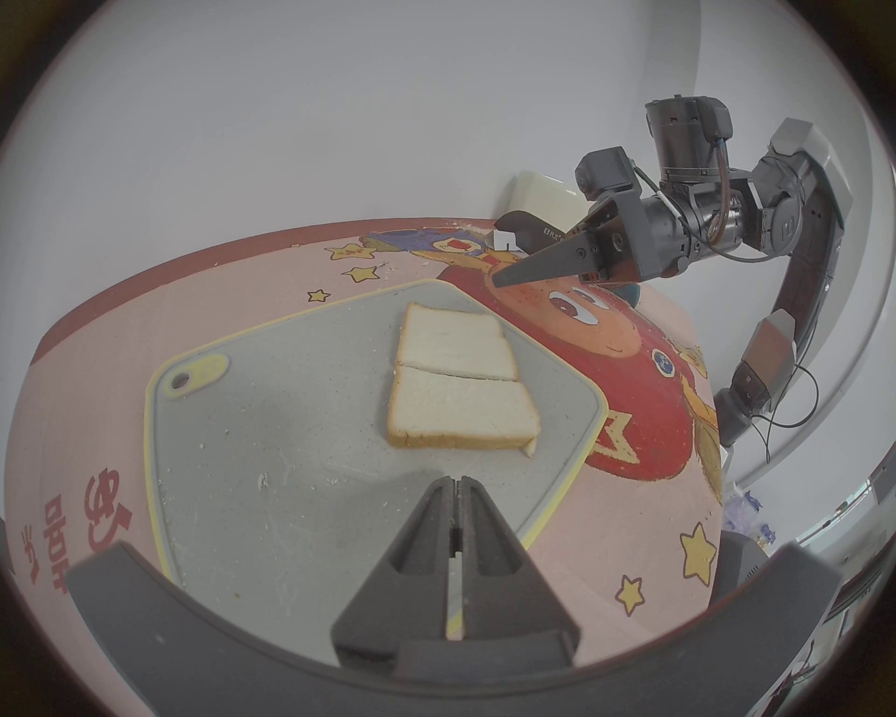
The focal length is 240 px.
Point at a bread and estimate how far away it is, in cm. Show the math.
Position in the image: (465, 344)
Opposite edges: (401, 334), (512, 351)
Span in the image = sqrt((512 - 401)**2 + (351 - 334)**2) = 112 px
Real span ~ 7.4 cm
Depth = focal length * real span / span in the image = 240 * 7.4 / 112 = 15.9 cm
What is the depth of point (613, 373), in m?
0.194
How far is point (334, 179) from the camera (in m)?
0.322
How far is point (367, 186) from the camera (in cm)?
36.8
